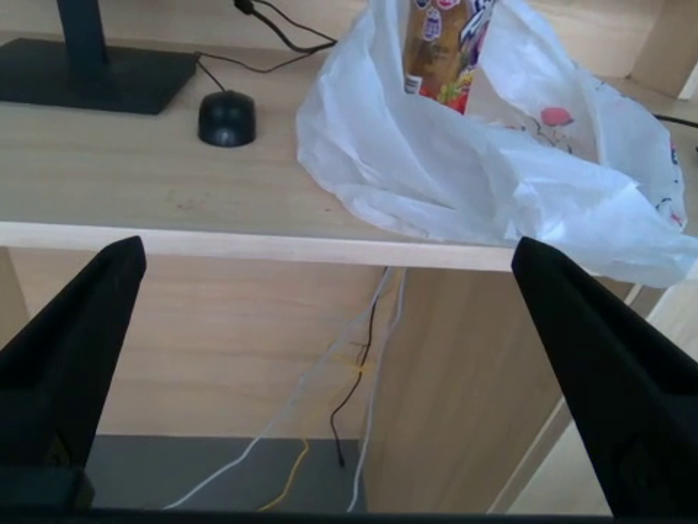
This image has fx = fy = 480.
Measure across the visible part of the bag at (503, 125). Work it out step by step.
True size ≈ 27.8 cm
Edges: (313, 86), (677, 162)
Size in the image = sqrt((677 - 313)^2 + (162 - 86)^2) = 372 px
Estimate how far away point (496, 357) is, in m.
0.558
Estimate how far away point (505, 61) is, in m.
0.434
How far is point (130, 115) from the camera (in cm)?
44.8
